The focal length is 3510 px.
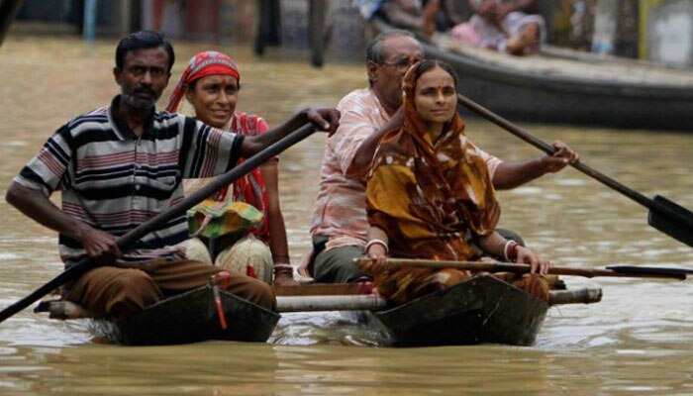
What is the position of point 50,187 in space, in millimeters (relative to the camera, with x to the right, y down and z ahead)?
(-967, -34, 11469)

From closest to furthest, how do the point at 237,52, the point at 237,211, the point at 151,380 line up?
the point at 151,380 → the point at 237,211 → the point at 237,52

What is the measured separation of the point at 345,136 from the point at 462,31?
23330 mm

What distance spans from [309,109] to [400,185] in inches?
26.9

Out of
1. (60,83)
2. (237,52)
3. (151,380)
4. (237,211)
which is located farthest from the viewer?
(237,52)

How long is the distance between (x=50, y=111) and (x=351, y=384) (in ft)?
66.6

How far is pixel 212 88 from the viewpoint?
13102mm

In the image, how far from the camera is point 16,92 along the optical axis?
35062 millimetres

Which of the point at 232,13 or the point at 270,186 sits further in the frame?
the point at 232,13

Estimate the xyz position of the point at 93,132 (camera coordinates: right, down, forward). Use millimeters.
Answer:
(-841, -219, 11648)

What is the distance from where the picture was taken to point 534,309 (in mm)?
12195

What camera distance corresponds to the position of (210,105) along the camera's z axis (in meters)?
13.1

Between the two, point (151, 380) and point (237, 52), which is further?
point (237, 52)

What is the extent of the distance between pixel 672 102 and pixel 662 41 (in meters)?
9.42

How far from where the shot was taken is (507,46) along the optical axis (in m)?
35.3

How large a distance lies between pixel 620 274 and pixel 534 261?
1.58 ft

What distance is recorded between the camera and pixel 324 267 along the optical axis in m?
13.1

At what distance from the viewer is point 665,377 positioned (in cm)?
1127

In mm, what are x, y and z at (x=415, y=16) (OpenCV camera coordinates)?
(772, -2039, 39344)

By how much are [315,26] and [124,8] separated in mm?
16515

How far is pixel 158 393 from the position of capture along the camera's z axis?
10.2 m

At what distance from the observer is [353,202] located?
13375 millimetres

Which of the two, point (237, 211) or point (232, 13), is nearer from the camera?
point (237, 211)
